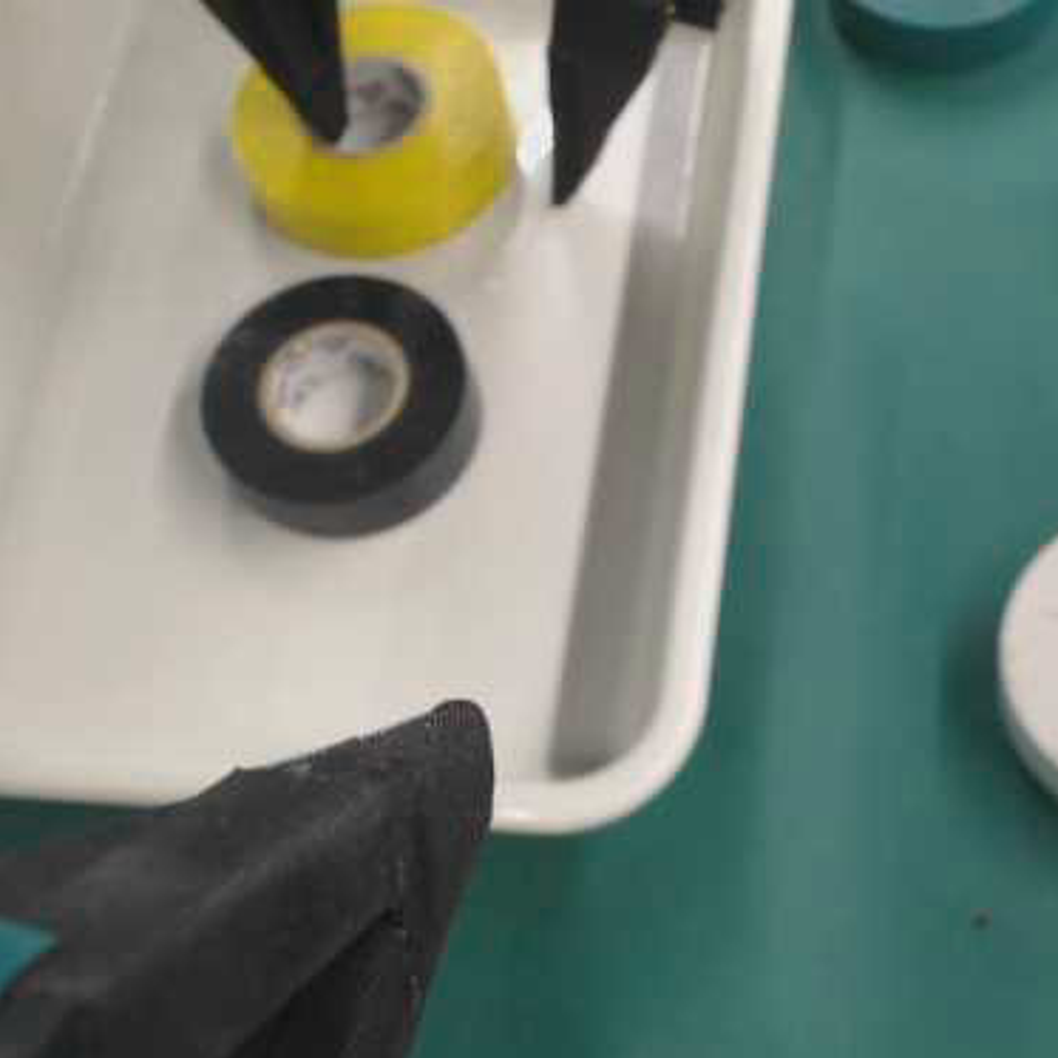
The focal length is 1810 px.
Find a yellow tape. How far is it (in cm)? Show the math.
Pixel: (446, 157)
Opposite edges: (261, 211), (498, 61)
Apparent size = √((498 - 261)² + (211 - 61)²) = 280 px
Actual size ≈ 7.7 cm
Distance = focal length · actual size / apparent size = 1810 · 7.7 / 280 = 49.8 cm
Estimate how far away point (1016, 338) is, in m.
0.479
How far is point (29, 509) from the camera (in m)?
0.471
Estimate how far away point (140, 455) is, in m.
0.475
